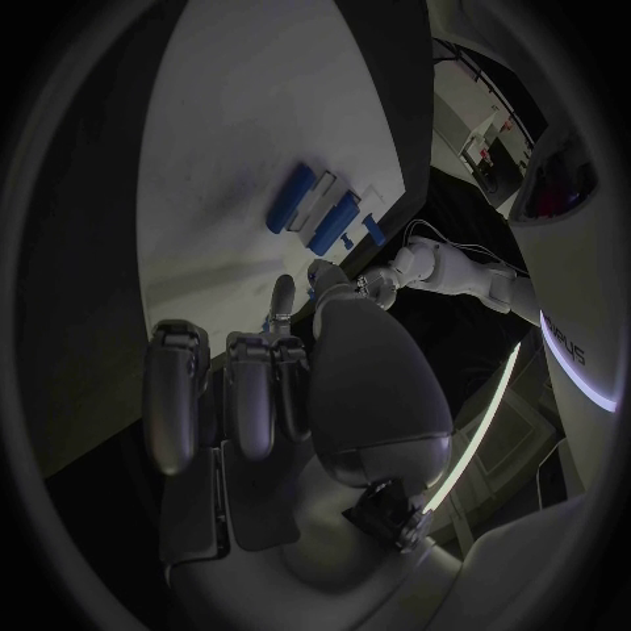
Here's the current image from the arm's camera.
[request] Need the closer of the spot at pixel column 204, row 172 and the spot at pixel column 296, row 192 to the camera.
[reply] The spot at pixel column 204, row 172
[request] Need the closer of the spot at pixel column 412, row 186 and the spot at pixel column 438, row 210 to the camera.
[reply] The spot at pixel column 412, row 186
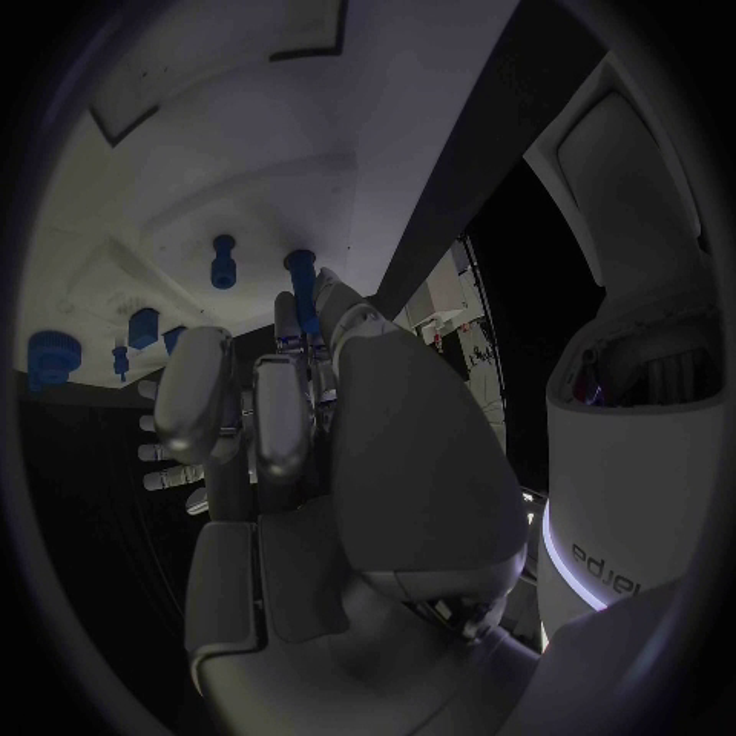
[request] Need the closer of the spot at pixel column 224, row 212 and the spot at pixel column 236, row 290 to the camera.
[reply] The spot at pixel column 224, row 212
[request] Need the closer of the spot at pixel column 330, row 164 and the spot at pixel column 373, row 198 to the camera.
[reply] The spot at pixel column 330, row 164
